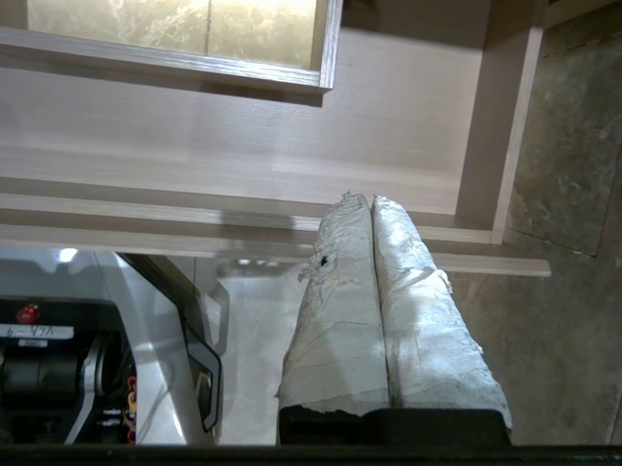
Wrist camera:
The surface at [492, 241] sits 0.55 m from the camera.
The surface at [113, 404] sits 0.65 m from the camera.
The surface at [49, 236] sits 0.45 m from the camera.
The surface at [556, 39] sits 0.60 m from the camera.
The surface at [118, 65] sits 0.51 m from the camera.
The surface at [571, 361] sits 0.54 m from the camera.
